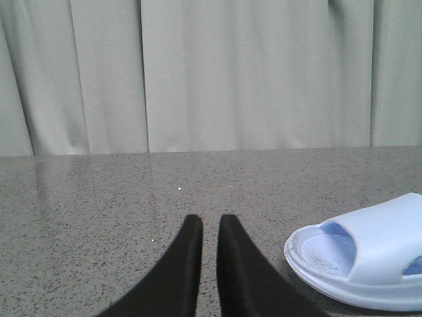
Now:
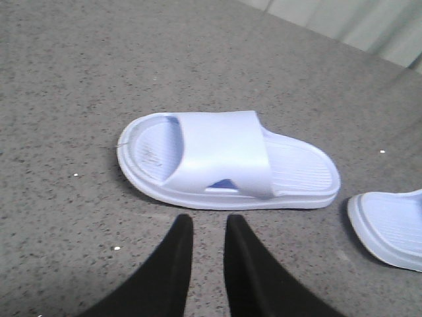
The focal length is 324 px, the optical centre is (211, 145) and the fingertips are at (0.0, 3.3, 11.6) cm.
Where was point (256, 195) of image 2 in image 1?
out of view
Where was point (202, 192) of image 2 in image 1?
[400, 281]
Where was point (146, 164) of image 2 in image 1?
[321, 267]
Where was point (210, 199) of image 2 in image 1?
[416, 292]
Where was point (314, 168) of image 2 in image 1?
out of view
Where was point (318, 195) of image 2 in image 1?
out of view
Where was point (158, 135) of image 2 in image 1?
[319, 245]
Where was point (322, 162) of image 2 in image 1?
out of view
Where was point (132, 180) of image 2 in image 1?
[312, 281]
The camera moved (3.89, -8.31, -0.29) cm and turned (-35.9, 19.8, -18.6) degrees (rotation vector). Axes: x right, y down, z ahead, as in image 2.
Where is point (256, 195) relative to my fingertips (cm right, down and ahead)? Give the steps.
In image 1: out of view, so can't triangulate
Depth ≈ 29.1 cm
Right of the camera = (x - centre x) * depth / focal length = (256 - 211) * 29.1 / 324 = 4.0 cm
Down from the camera = (y - centre y) * depth / focal length = (195 - 145) * 29.1 / 324 = 4.5 cm
From the fingertips = (right, down, depth) - fingertips = (4.0, 4.5, 29.1) - (0.0, 3.3, 11.6) = (4.0, 1.2, 17.5) cm
If I closed now, would that point be between the fingertips? no
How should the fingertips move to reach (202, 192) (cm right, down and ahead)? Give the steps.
In image 1: (400, 281)
Lens distortion: small
Corrected for the turn = (400, 281) rotated by (35.9, -19.8, 18.6) degrees = (249, 95)
Parallax in y = 95 - 192 = -97 px
Pixels from centre = 95 - 145 = -50 px
Depth = (focal length * move down - pixels from centre * move ahead) / parallax = (324 * (-8.31) - (-50) * (-0.29)) / (-97) = (-2692.44 - 14.5) / (-97) = -2706.94 / (-97) = 27.9 cm
Right of the camera = (x - centre x) * depth / focal length = (202 - 211) * 27.9 / 324 = -0.8 cm
Down from the camera = (y - centre y) * depth / focal length = (192 - 145) * 27.9 / 324 = 4.0 cm
From the fingertips = (right, down, depth) - fingertips = (-0.8, 4.0, 27.9) - (0.0, 3.3, 11.6) = (-0.8, 0.7, 16.3) cm
If I closed now, would that point be between the fingertips? no
